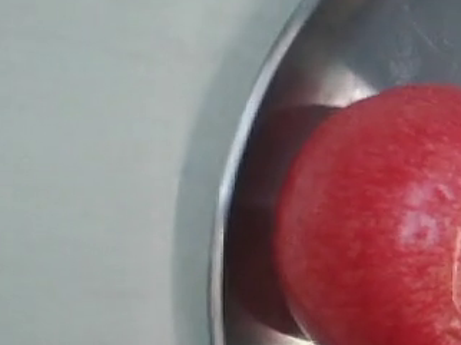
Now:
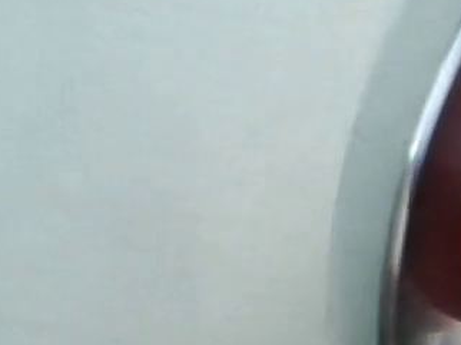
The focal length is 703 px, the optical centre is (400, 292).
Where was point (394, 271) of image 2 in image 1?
[216, 270]
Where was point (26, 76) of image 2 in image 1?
out of view
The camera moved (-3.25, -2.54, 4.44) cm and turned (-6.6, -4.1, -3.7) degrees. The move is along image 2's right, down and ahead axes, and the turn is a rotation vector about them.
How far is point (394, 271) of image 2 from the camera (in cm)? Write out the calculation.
Match in image 1: (216, 270)
Lens distortion: small
With the camera's turn undone = (216, 270) rotated by (6.6, 4.1, 3.7) degrees = (272, 179)
Disparity in x = 272 - 394 = -122 px
Pixels from centre = 272 - 400 = -128 px
Depth = (focal length · move right - pixels from centre · move ahead) / disparity = (703 · (-3.25) - (-128) · 4.44) / (-122) = (-2284.75 - (-568.32)) / (-122) = -1716.43 / (-122) = 14.1 cm
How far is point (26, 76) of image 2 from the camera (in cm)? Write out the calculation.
Match in image 1: out of view, so can't triangulate
Estimated depth ≈ 12.3 cm
